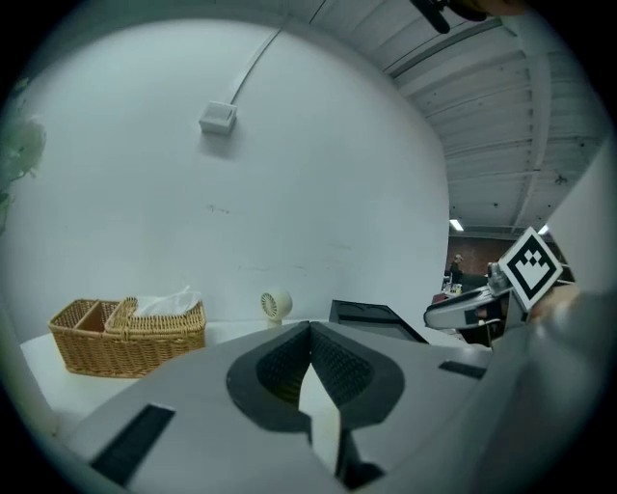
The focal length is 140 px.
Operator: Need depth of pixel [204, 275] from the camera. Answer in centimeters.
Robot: ~34.8 centimeters
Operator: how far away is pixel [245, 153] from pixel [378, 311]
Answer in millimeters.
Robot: ~630 millimeters
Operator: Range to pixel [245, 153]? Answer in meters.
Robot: ~0.365 meters
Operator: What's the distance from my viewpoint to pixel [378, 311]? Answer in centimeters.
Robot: ~41.4 centimeters
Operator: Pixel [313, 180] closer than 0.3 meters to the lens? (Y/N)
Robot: N
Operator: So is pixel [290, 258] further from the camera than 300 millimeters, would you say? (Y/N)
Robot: Y
